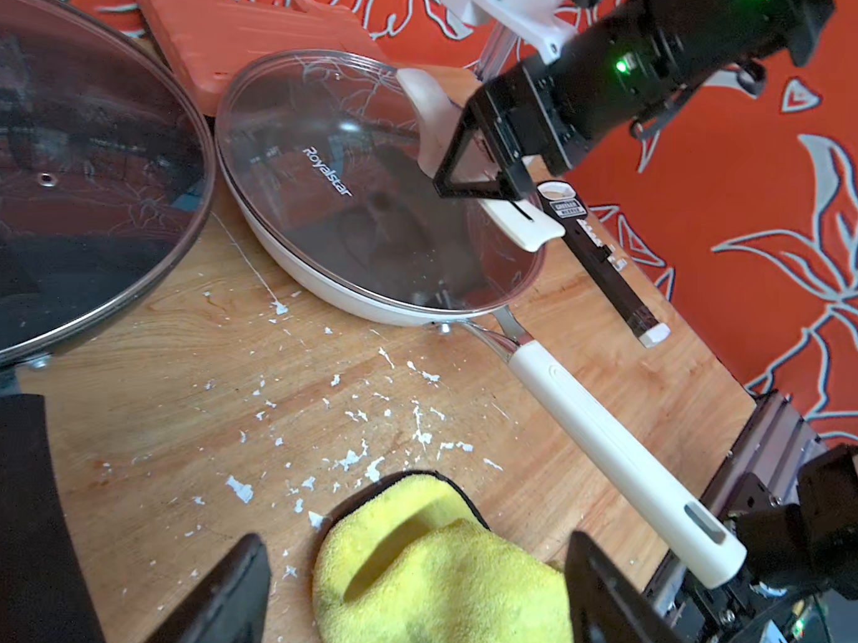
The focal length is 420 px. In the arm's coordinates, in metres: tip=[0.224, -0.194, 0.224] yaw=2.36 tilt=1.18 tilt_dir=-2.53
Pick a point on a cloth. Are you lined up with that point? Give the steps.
Cloth: at (441, 611)
Where the gripper would land, going straight down: (274, 626)
Error right in the image ≈ 0.095 m
Error up in the image ≈ 0.007 m
Image right, in the arm's axes = (cos(yaw), sin(yaw)) = (cos(2.36), sin(2.36)) = (-0.710, 0.704)
Image up, in the arm's axes = (-sin(yaw), cos(yaw)) = (-0.704, -0.710)
Move = error right * image right + error up * image up = 0.095 * (-0.710, 0.704) + 0.007 * (-0.704, -0.710) = (-0.072, 0.062) m
Goal = tip + move = (0.224, -0.194) + (-0.072, 0.062) = (0.152, -0.132) m
Distance to move = sqrt((-0.072)^2 + 0.062^2) = 0.095 m
Lined up (within 0.02 m)? 0.095 >= 0.02, so no
